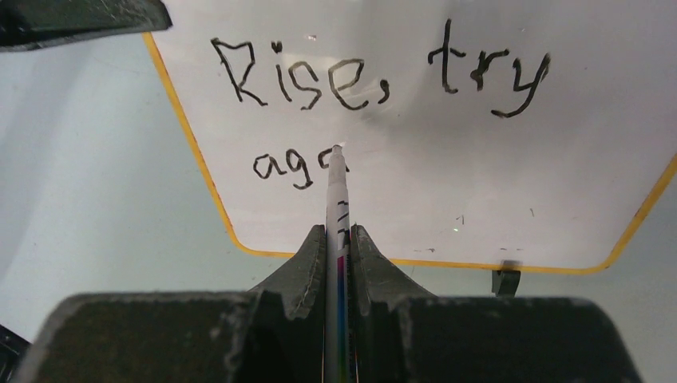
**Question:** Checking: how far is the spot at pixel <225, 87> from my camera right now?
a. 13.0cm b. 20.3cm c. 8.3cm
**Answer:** b

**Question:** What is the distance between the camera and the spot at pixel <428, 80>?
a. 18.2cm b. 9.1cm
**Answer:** a

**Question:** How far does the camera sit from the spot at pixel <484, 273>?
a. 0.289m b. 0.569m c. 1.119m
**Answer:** a

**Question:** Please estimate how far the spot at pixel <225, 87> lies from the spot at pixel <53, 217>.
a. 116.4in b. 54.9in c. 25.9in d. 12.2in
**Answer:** d

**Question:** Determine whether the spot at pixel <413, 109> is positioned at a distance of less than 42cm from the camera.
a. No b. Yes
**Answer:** b

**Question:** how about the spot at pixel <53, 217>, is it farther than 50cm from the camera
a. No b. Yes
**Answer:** a

